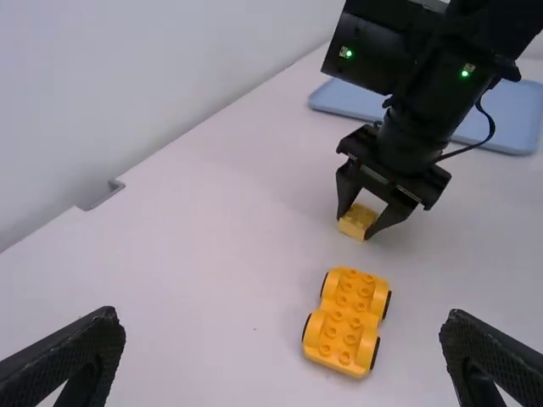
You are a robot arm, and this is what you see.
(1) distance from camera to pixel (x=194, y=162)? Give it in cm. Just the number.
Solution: 51.6
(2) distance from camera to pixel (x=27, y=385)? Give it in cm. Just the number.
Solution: 6.1
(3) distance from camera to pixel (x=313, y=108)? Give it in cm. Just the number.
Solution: 62.2
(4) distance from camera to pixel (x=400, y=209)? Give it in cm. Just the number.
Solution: 30.9
